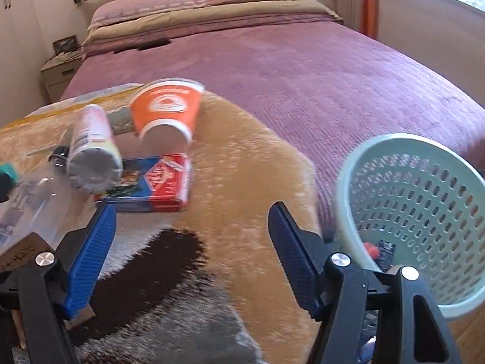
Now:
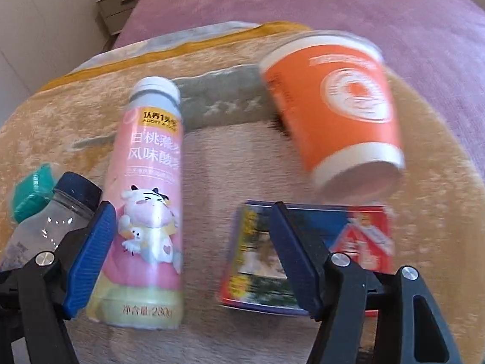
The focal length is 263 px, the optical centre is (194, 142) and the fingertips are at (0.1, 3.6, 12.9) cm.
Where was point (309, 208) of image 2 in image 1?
[139, 158]
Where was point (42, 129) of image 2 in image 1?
[5, 148]
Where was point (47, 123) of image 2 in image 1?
[8, 145]
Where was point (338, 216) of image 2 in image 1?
[154, 159]
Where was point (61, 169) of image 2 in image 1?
[18, 166]
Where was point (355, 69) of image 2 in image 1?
[171, 94]
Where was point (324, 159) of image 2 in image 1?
[142, 131]
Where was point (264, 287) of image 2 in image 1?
[113, 190]
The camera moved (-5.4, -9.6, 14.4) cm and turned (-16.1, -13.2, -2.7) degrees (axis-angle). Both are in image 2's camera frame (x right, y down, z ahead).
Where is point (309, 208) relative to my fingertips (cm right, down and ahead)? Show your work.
In image 1: (139, 158)
Lens distortion: large, but it has little effect on this depth
Without the rotation = (139, 158) rotated by (16.1, 13.2, 2.7) degrees = (201, 82)
Disparity in y = 82 − 208 = -126 px
Pixels from centre = 82 − 142 = -60 px
Depth = (focal length × move down − pixels from centre × move ahead) / disparity = (263 × (-9.6) − (-60) × 14.4) / (-126) = (-2524.8 − (-864)) / (-126) = -1660.8 / (-126) = 13.2 cm
Right of the camera ≈ 6.3 cm
Down from the camera ≈ 3.7 cm
From the fingertips = (right, down, depth) − fingertips = (6.3, 3.7, 13.2) − (0.1, 3.6, 12.9) = (6.2, 0.1, 0.3) cm
Between the fingers? no
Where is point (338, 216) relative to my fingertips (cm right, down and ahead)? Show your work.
In image 1: (154, 159)
Lens distortion: too large to triangulate
Depth by eye ≈ 11.7 cm
Right of the camera ≈ 7.4 cm
Down from the camera ≈ 3.8 cm
From the fingertips = (right, down, depth) − fingertips = (7.4, 3.8, 11.7) − (0.1, 3.6, 12.9) = (7.3, 0.2, -1.2) cm
Between the fingers? no
